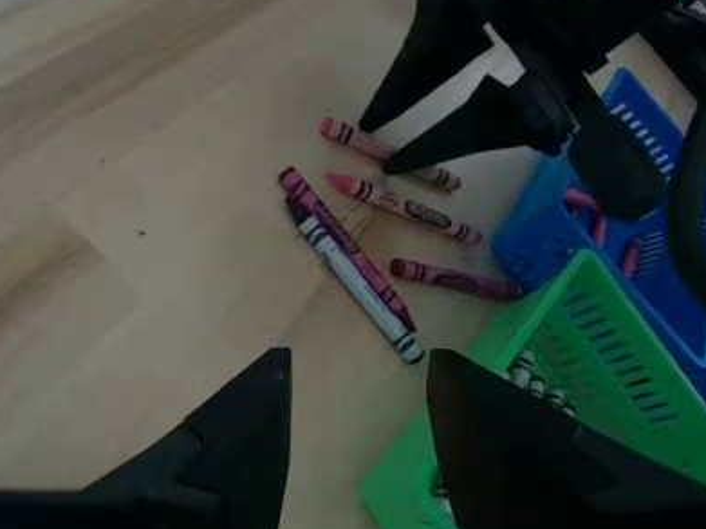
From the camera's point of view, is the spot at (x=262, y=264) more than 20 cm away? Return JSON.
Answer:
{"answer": true}
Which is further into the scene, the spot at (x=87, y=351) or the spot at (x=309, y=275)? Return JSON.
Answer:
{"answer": "spot at (x=309, y=275)"}
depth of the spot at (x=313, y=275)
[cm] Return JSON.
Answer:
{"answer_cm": 25}
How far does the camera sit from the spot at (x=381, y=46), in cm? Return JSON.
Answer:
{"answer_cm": 34}
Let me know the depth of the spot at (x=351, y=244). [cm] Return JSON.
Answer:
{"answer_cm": 26}
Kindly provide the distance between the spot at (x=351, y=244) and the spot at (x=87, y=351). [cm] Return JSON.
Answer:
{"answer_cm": 12}
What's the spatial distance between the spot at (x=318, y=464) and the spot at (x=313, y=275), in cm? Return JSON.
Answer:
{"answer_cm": 8}
